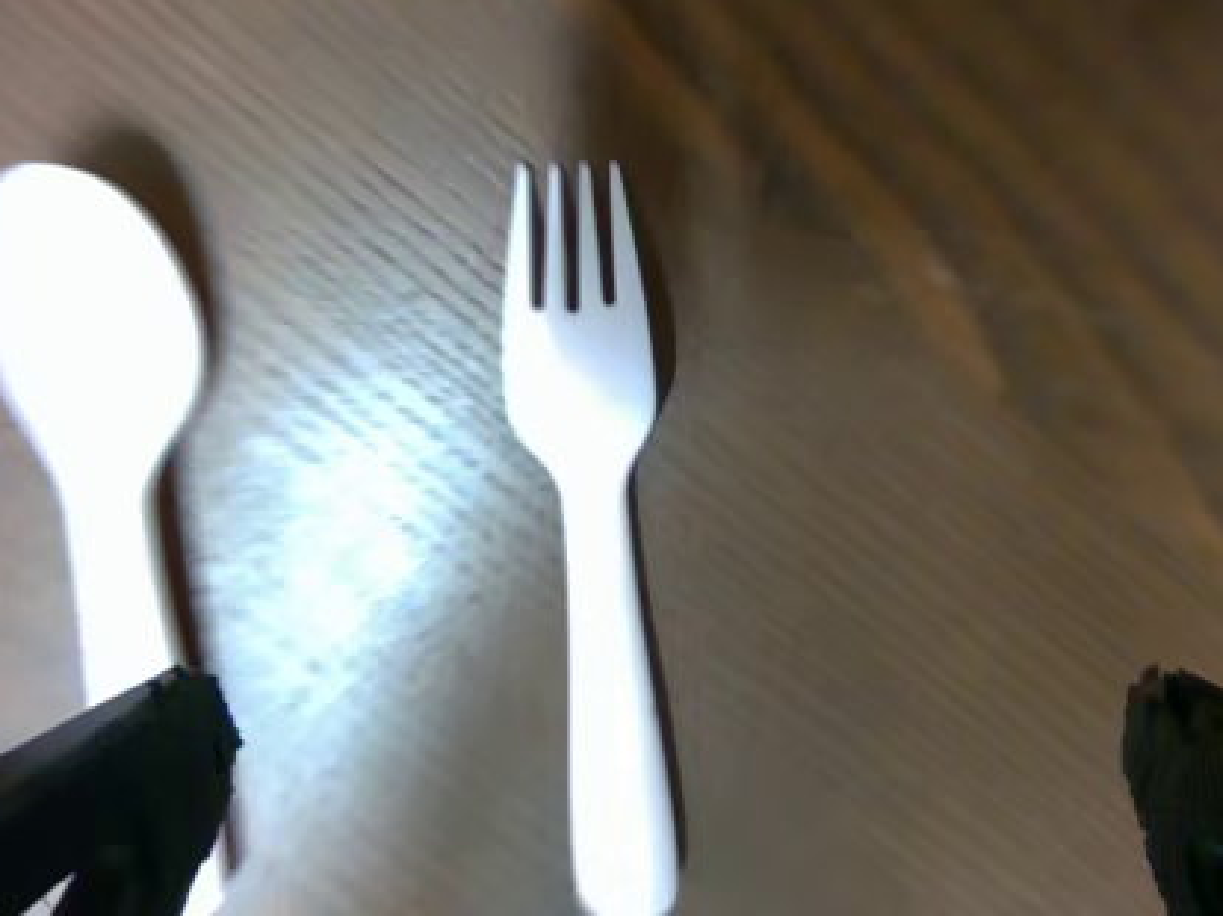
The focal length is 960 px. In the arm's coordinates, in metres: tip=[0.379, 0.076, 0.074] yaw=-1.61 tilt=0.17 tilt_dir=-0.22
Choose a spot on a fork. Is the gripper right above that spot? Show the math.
Fork: pixel (580, 356)
Where the gripper would land: (651, 440)
Gap right in the image ≈ -0.013 m
Gap up in the image ≈ 0.017 m
Image right, in the arm's axes = (cos(yaw), sin(yaw)) = (cos(-1.61), sin(-1.61)) = (-0.039, -0.999)
Image up, in the arm's axes = (-sin(yaw), cos(yaw)) = (0.999, -0.039)
Move = gap right × image right + gap up × image up = -0.013 × (-0.039, -0.999) + 0.017 × (0.999, -0.039) = (0.017, 0.012) m
Target = tip + move = (0.379, 0.076) + (0.017, 0.012) = (0.396, 0.088) m
Length of the move = √(0.017² + 0.012²) = 0.021 m
Lined up (within 0.02 m)? 0.021 ≥ 0.02, so no
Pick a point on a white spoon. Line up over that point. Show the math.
White spoon: pixel (87, 299)
Where the gripper would land: (651, 440)
Gap right in the image ≈ -0.099 m
Gap up in the image ≈ 0.026 m
Image right, in the arm's axes = (cos(yaw), sin(yaw)) = (cos(-1.61), sin(-1.61)) = (-0.039, -0.999)
Image up, in the arm's axes = (-sin(yaw), cos(yaw)) = (0.999, -0.039)
Move = gap right × image right + gap up × image up = -0.099 × (-0.039, -0.999) + 0.026 × (0.999, -0.039) = (0.030, 0.098) m
Target = tip + move = (0.379, 0.076) + (0.030, 0.098) = (0.409, 0.174) m
Length of the move = √(0.030² + 0.098²) = 0.102 m
Already lined up (within 0.02 m)? 0.102 ≥ 0.02, so no
